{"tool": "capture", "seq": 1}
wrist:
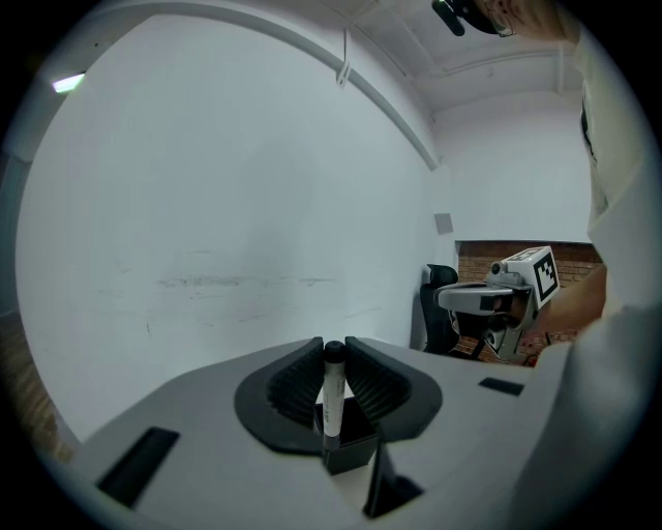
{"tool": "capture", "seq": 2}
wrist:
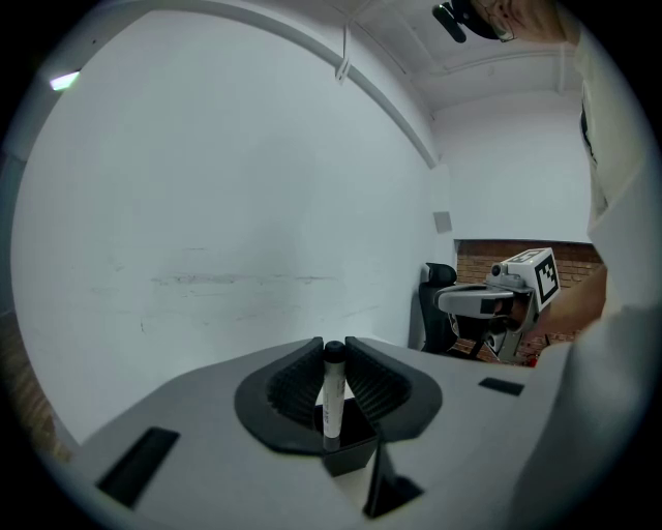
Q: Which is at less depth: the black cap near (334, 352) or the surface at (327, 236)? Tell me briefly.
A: Closer: the black cap near (334, 352)
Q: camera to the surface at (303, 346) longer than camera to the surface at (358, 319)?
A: no
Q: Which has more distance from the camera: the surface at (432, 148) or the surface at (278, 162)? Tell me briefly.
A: The surface at (432, 148), it's more distant.
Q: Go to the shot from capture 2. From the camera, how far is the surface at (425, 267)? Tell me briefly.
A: Estimated at 1125 mm.
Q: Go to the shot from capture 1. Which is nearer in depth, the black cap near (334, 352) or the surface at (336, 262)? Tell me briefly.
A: The black cap near (334, 352) is the nearer one.
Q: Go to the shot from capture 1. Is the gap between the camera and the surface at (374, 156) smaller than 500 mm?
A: no
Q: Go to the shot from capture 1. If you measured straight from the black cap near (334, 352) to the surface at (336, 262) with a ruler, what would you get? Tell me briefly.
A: Looks like 449 mm.
